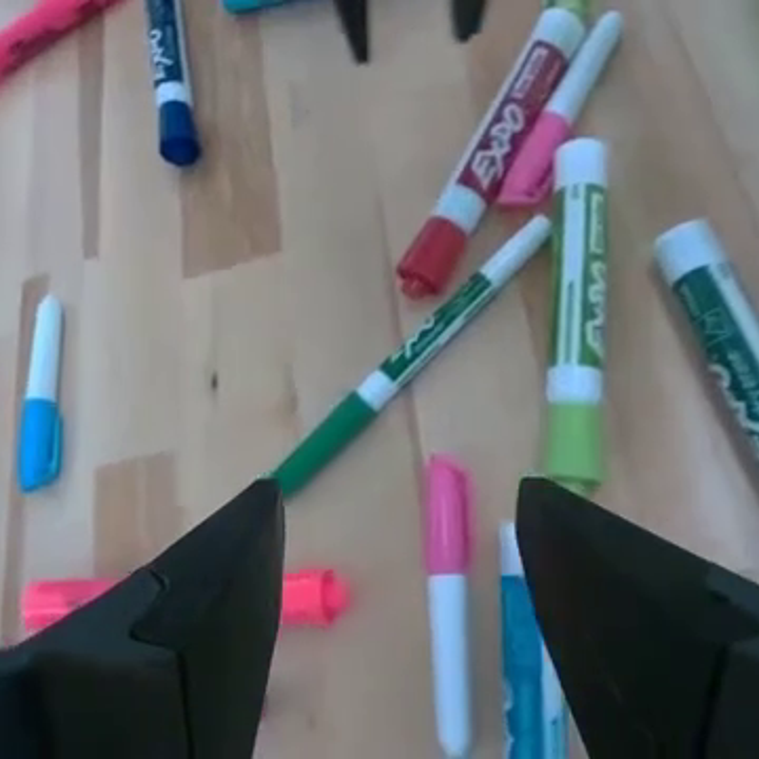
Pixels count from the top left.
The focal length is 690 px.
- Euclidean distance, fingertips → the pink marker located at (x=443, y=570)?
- ~107 millimetres
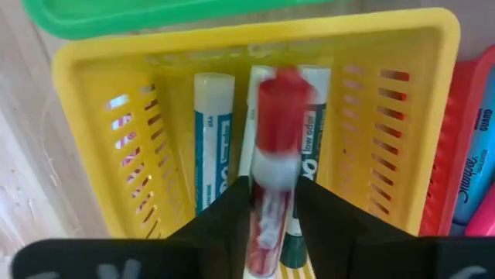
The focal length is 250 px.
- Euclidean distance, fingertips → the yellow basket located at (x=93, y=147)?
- ~69 millimetres
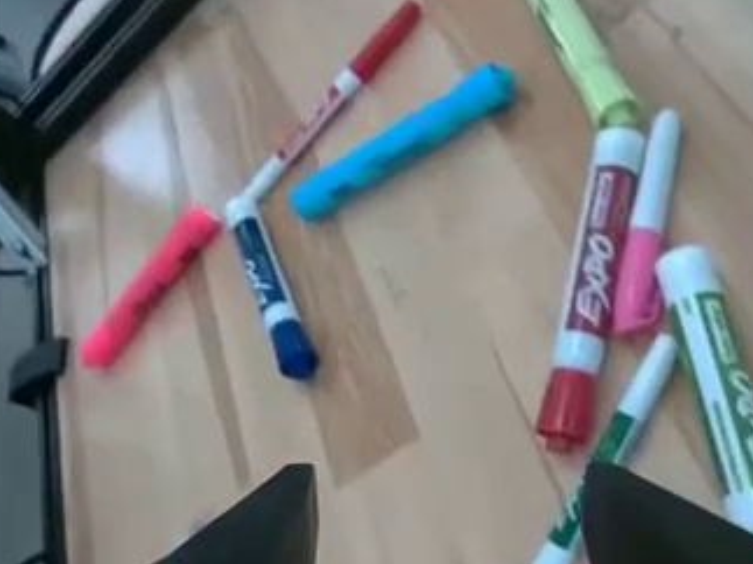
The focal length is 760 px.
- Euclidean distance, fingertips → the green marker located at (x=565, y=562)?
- ~151 millimetres
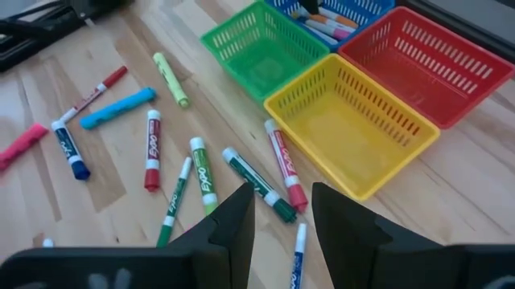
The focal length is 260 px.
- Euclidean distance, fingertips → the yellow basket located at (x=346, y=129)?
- ~245 millimetres
